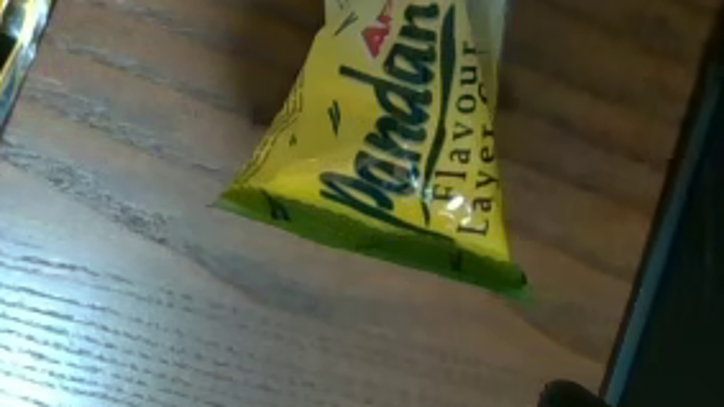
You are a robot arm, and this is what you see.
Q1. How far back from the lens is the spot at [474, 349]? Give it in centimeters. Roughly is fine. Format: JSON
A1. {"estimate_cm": 19}

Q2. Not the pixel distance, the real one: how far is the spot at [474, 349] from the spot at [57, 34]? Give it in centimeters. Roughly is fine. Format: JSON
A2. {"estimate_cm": 11}

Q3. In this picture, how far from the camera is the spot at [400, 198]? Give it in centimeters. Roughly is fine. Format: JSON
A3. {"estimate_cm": 15}

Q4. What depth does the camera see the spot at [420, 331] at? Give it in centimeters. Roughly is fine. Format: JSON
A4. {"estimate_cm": 19}

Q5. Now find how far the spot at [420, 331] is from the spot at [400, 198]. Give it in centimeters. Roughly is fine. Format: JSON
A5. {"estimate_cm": 5}

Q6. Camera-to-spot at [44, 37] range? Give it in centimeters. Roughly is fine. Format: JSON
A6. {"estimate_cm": 16}

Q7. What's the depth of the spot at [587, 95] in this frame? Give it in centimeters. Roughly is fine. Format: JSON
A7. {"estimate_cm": 18}

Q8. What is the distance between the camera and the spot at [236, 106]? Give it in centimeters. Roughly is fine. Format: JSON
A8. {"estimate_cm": 17}

